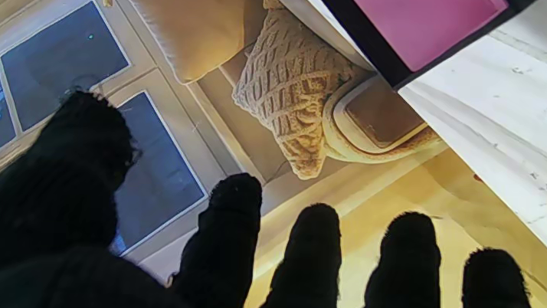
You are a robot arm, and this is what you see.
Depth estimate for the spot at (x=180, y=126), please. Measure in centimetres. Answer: It's about 62.5 cm away.
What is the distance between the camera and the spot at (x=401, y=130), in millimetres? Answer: Looks like 556 mm.
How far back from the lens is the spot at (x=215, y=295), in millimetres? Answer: Its depth is about 107 mm.
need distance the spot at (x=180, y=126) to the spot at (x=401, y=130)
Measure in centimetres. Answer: Somewhere around 31.7 cm.
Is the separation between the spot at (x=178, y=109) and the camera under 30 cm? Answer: no
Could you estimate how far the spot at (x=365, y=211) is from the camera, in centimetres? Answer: Maybe 52.5 cm.
